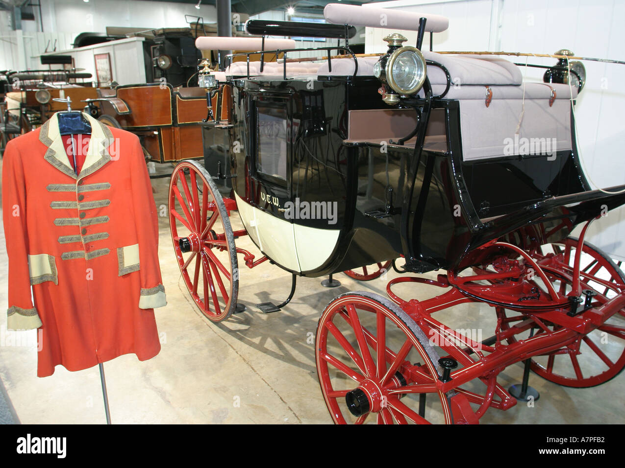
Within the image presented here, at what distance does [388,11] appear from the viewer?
6.74 ft

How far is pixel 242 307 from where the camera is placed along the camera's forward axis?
3.31 meters

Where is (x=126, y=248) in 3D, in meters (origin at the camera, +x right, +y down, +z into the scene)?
(-0.67, 0.05, 1.74)

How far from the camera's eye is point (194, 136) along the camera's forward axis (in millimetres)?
5808

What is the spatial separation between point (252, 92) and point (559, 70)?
152 cm

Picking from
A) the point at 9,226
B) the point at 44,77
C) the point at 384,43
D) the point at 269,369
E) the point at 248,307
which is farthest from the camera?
the point at 44,77

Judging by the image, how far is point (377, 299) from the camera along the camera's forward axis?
1.80 m

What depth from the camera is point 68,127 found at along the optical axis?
1.61 meters

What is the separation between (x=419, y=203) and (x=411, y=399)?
1151mm

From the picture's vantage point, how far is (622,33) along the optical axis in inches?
121

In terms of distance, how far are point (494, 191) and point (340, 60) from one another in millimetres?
821

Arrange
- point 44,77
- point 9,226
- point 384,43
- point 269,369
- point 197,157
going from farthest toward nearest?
point 44,77, point 197,157, point 384,43, point 269,369, point 9,226

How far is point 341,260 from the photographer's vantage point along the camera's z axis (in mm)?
2221

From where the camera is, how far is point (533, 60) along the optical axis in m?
3.52

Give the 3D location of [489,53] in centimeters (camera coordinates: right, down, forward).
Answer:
(79, -81, 217)

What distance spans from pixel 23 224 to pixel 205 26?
27.9 ft

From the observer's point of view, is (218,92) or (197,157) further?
(197,157)

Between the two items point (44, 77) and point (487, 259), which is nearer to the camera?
point (487, 259)

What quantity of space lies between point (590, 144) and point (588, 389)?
5.72 feet

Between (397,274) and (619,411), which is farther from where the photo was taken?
(397,274)

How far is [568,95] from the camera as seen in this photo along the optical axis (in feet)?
7.20

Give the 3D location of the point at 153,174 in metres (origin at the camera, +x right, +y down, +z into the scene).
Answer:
(-1.99, -0.75, 6.05)

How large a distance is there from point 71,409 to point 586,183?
8.77 ft
